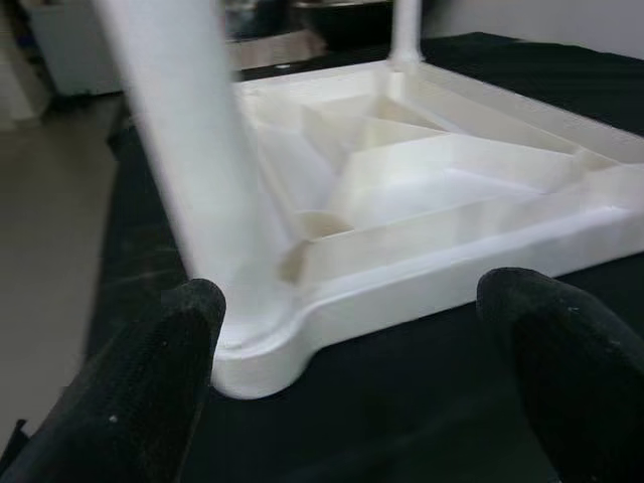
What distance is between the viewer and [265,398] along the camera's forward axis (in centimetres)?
20.6

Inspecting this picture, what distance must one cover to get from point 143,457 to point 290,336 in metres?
0.135

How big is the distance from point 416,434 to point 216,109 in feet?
0.526

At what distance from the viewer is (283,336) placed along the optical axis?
0.635 ft

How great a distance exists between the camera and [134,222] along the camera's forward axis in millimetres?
377

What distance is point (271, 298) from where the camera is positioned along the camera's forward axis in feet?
0.619

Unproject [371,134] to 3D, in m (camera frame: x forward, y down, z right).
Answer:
(0.392, -0.101, 0.041)

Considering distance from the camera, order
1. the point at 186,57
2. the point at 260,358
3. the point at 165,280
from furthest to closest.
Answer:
the point at 165,280
the point at 260,358
the point at 186,57

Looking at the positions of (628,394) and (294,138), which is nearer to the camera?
(628,394)

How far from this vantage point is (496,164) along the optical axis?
0.340m

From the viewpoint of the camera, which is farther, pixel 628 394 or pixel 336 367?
pixel 336 367

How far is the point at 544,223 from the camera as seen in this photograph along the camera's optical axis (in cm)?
24.3

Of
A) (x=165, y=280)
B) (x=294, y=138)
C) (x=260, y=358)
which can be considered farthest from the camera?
(x=294, y=138)

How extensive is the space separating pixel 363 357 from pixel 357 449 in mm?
50

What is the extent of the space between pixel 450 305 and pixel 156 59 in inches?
7.53

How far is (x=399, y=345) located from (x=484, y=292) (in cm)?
13.6

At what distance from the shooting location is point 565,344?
71mm

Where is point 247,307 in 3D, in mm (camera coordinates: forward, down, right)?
(184, 30, -37)

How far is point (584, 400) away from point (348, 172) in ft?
0.928

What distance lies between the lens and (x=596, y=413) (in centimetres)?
6.4

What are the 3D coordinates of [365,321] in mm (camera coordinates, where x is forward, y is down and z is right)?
(224, 45, 20)

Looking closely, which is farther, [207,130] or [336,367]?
[336,367]

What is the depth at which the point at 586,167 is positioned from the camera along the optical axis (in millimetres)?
297
